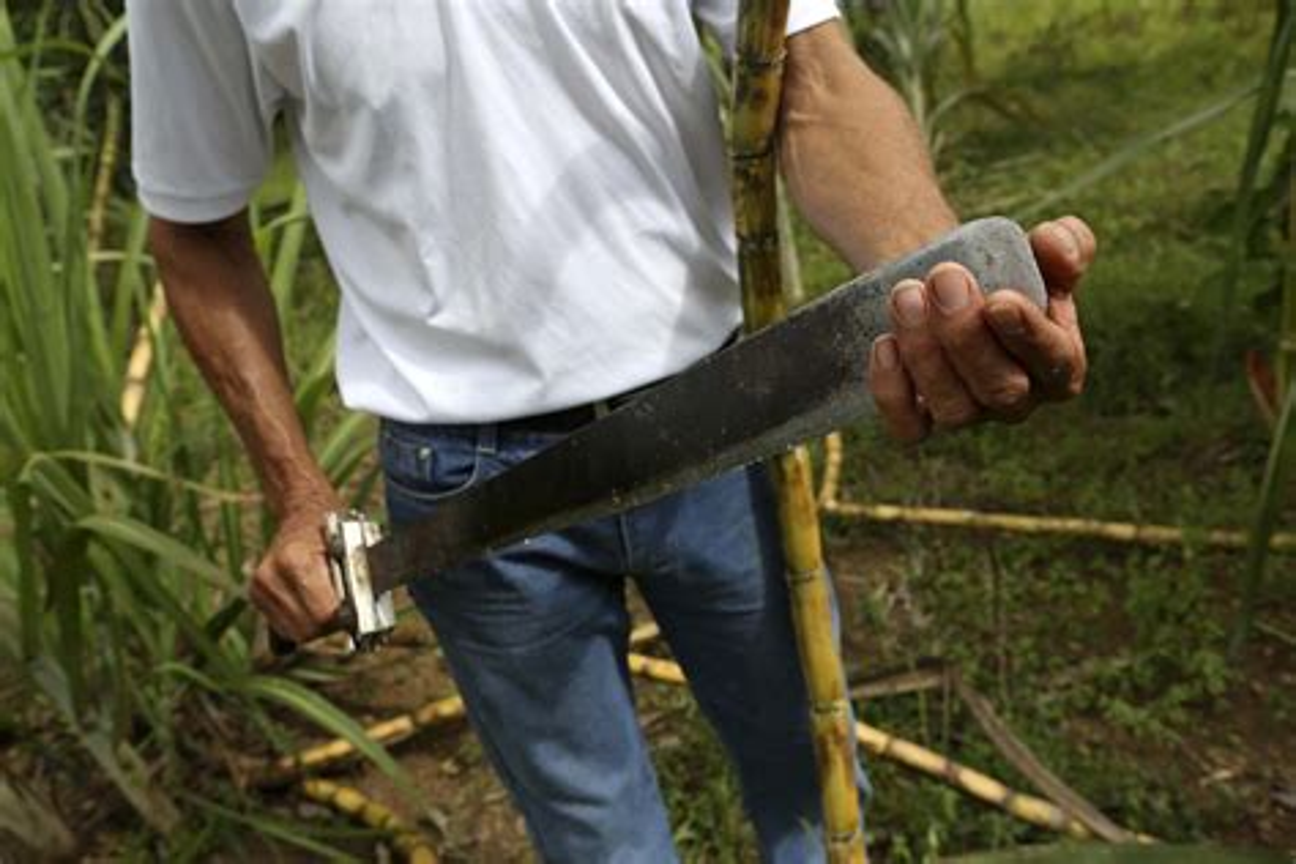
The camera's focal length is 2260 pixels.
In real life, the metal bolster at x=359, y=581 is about 0.10 metres long.
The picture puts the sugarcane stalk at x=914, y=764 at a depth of 2.14 metres.
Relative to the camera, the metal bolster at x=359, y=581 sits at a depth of 1.55 metres.
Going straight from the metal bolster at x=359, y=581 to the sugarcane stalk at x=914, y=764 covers 0.77 metres.
